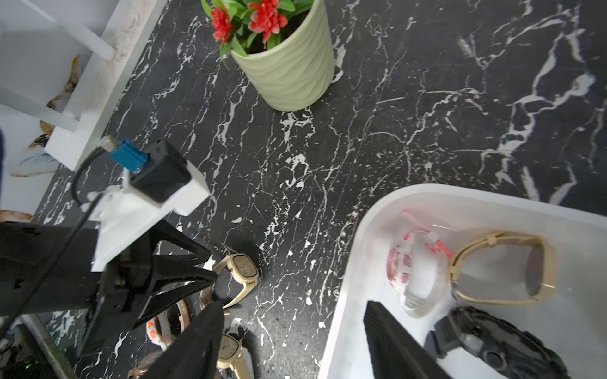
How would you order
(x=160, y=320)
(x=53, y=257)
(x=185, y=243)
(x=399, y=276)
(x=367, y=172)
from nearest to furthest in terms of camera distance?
(x=53, y=257) → (x=399, y=276) → (x=185, y=243) → (x=367, y=172) → (x=160, y=320)

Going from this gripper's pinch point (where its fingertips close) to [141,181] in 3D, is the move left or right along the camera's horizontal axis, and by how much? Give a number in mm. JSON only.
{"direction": "left", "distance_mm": 104}

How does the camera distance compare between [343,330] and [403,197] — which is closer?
[403,197]

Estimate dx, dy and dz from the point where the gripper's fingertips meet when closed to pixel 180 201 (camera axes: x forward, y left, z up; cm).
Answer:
(5.8, 8.7, 4.4)

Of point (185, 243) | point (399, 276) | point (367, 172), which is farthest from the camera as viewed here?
point (367, 172)

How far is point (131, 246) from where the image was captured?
159mm

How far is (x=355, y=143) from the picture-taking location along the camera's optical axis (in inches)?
9.57

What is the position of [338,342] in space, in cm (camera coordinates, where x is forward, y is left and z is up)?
(17.8, -3.6, -11.8)

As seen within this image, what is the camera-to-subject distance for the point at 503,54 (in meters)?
0.212

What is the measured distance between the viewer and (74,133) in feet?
1.400

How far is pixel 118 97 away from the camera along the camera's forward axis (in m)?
0.424

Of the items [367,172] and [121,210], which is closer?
[121,210]

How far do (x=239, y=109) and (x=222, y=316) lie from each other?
275mm

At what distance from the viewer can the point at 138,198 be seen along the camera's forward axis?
0.453 feet

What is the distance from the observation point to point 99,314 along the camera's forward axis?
14.4 centimetres

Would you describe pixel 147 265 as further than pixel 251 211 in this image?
No

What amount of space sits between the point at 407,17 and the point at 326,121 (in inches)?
5.92

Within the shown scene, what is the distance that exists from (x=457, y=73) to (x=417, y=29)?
72mm

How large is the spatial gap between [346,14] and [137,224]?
33.4cm

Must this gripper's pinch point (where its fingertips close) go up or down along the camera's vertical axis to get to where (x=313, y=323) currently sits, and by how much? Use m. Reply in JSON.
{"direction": "down", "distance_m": 0.075}

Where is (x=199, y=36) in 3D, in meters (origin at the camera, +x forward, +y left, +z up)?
(0.385, 0.174, 0.262)

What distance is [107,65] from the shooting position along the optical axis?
44.2 cm

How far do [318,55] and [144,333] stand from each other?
0.385 meters

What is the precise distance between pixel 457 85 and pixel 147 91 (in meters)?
0.487

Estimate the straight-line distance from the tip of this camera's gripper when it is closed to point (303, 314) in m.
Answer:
0.144

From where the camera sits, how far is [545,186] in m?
0.179

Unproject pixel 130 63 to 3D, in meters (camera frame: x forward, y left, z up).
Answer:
(0.423, 0.329, 0.238)
